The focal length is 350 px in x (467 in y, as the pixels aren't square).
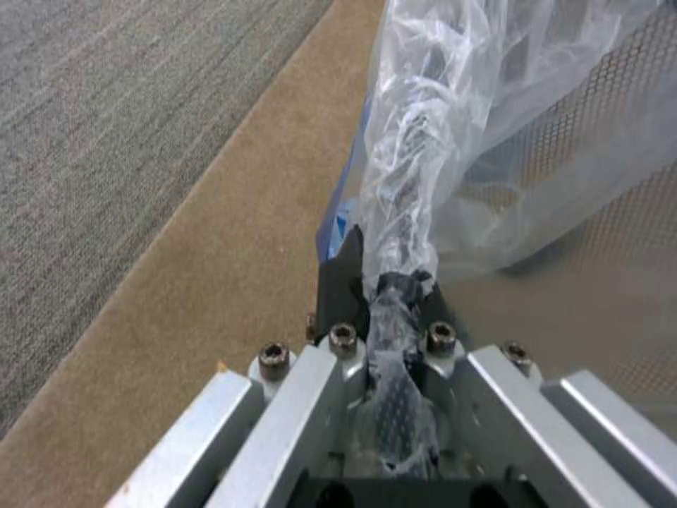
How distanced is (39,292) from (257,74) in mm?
421

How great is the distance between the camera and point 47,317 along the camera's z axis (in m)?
0.383

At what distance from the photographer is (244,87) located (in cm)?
60.9

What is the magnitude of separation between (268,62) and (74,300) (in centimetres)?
44.5

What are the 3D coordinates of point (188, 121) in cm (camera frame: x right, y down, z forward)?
(-24.5, -16.5, 55.0)

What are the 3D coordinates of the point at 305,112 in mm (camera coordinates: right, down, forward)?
(-61, -195, 614)

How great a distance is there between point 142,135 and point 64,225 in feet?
0.486

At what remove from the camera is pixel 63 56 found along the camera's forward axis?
21.55 inches

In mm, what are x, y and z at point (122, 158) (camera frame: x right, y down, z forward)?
(-318, -108, 494)

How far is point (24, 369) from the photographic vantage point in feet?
1.177

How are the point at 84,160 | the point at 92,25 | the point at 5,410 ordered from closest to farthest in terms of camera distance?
the point at 5,410 < the point at 84,160 < the point at 92,25

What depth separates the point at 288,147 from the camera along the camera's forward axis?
22.46 inches

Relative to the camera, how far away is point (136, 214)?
1.516 ft

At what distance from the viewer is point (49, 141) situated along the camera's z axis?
0.479m

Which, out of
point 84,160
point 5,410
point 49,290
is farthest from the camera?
point 84,160

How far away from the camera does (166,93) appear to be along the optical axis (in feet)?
1.852

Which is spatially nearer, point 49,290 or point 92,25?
point 49,290

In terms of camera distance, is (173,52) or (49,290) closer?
(49,290)

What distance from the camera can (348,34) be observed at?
75.0 cm

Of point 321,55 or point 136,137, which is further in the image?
point 321,55

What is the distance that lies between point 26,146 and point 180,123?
201 mm

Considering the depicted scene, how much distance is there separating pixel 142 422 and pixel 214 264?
0.533 ft

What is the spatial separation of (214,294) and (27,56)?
0.440 metres
